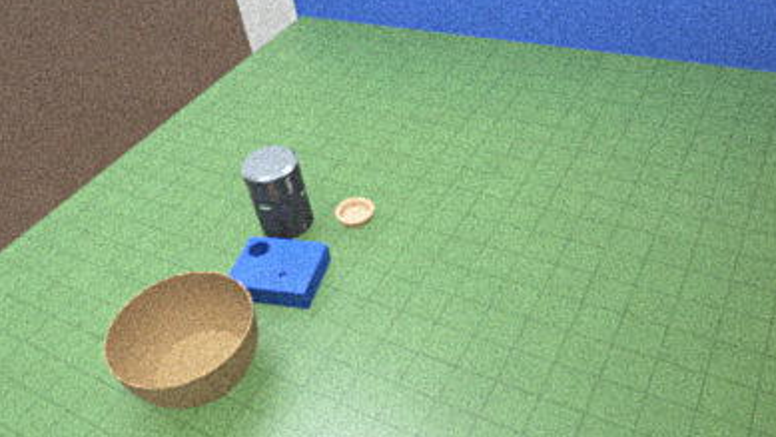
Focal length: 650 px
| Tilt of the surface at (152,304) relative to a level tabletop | 82° |
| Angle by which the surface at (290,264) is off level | 1° |
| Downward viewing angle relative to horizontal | 40° |
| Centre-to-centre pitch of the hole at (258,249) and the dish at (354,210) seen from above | 142 mm |
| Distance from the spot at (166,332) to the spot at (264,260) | 146 mm |
